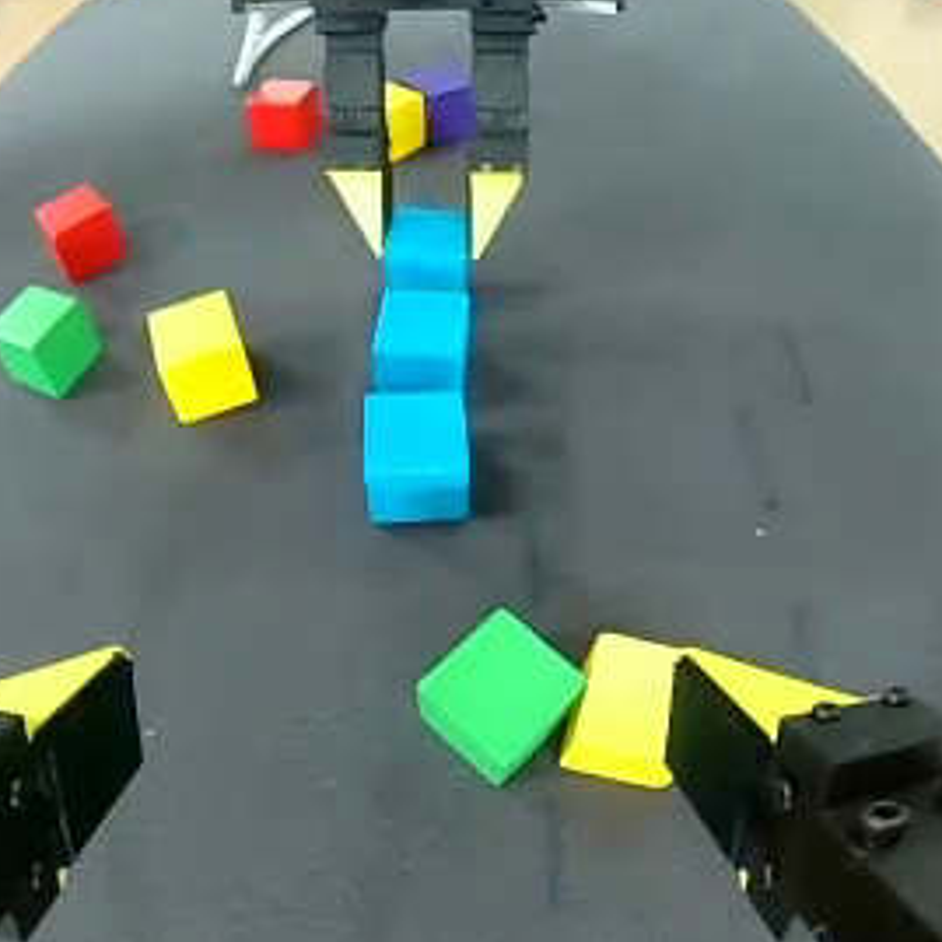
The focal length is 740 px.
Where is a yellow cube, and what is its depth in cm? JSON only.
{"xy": [208, 376], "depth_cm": 24.7}
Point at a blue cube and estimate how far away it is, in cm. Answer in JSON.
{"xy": [418, 428], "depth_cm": 21.7}
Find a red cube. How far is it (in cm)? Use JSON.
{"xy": [82, 232], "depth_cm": 29.9}
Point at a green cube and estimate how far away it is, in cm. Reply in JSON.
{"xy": [495, 698], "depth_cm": 16.5}
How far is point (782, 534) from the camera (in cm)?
22.2
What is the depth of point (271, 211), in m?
0.34
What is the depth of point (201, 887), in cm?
15.8
